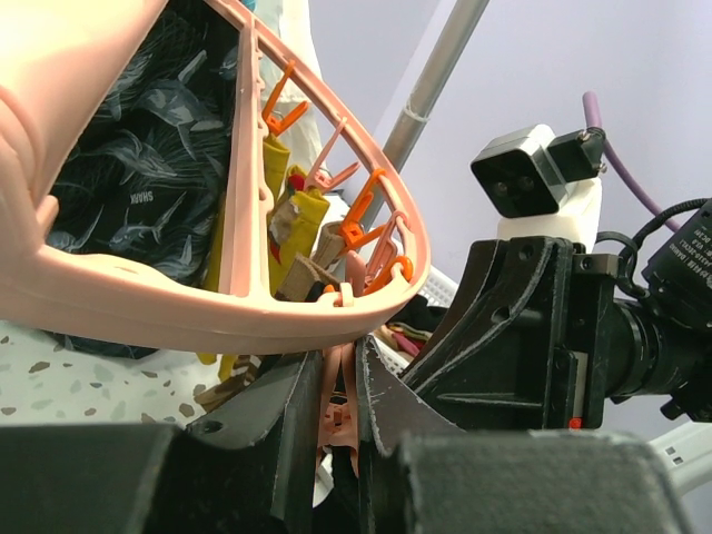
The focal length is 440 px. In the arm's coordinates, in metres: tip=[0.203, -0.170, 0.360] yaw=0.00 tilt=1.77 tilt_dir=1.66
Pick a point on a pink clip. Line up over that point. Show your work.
Pink clip: pixel (339, 417)
Going straight down, the gripper lands at: (339, 343)
Error right in the picture ≈ 0.006 m
Error up in the picture ≈ -0.022 m
Picture right, in the arm's axes = (cos(yaw), sin(yaw)) = (cos(0.00), sin(0.00)) = (1.000, 0.000)
Picture up, in the arm's axes = (-sin(yaw), cos(yaw)) = (0.000, 1.000)
Move = error right * picture right + error up * picture up = 0.006 * (1.000, 0.000) + (-0.022) * (0.000, 1.000) = (0.006, -0.022) m
Goal = tip + move = (0.203, -0.170) + (0.006, -0.022) = (0.209, -0.192) m
Distance to move = sqrt(0.006^2 + (-0.022)^2) = 0.023 m
Lined up already (within 0.02 m)? 0.023 >= 0.02, so no
